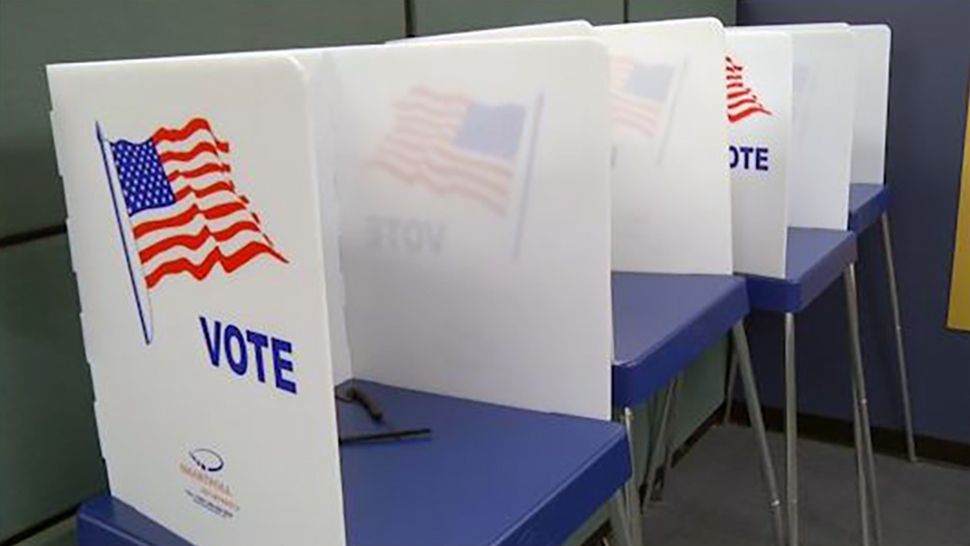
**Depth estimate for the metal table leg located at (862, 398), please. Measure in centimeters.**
319 cm

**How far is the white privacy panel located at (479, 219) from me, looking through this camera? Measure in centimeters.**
195 cm

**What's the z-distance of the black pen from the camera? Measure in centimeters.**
193 cm

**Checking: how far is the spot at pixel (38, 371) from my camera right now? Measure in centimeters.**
188 cm

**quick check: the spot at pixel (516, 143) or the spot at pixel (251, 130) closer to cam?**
the spot at pixel (251, 130)

